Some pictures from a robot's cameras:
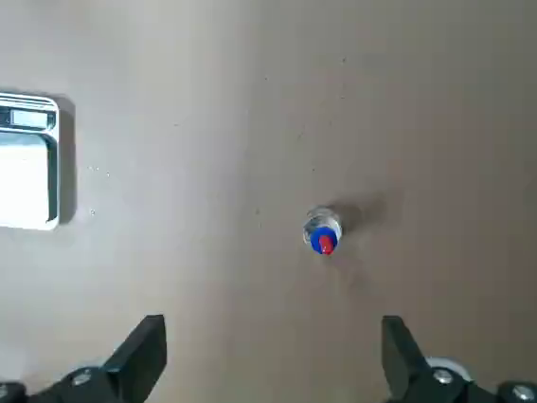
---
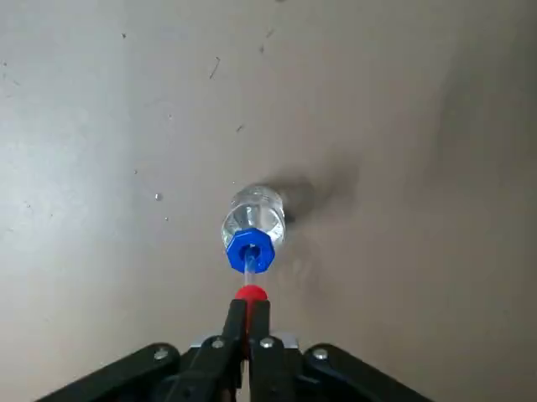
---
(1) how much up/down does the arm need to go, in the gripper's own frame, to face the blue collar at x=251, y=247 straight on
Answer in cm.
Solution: 1.0 cm up
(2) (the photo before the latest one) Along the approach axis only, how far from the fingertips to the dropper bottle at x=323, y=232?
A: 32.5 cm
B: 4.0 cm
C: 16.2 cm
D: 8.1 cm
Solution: A
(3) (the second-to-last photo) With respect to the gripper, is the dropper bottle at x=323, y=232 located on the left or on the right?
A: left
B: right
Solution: B
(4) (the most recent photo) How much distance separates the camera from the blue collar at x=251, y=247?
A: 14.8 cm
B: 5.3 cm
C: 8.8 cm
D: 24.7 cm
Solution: D
